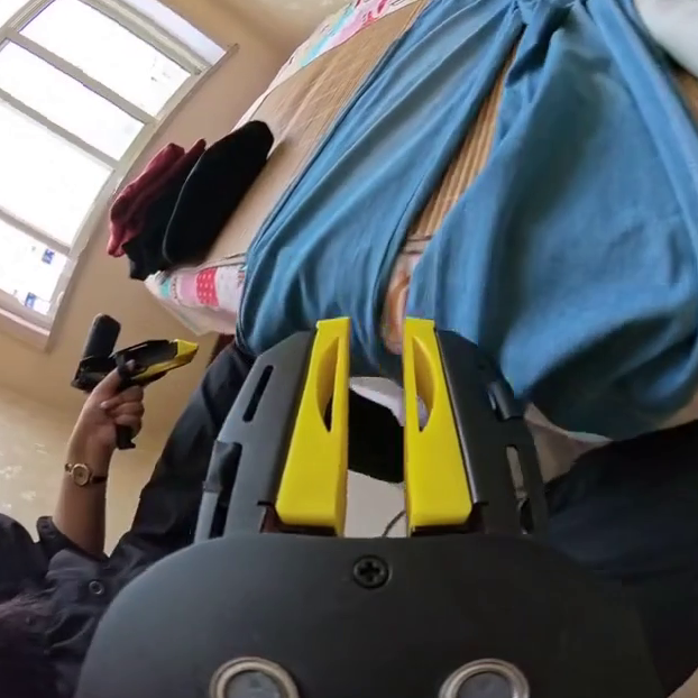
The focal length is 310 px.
I'm trying to tell which is farther from the camera, the spot at (162, 101) or the spot at (117, 231).

the spot at (162, 101)

Farther one, the spot at (149, 84) or the spot at (606, 203)?

the spot at (149, 84)

What's the camera depth reading for the spot at (153, 251), in m?

0.561 meters

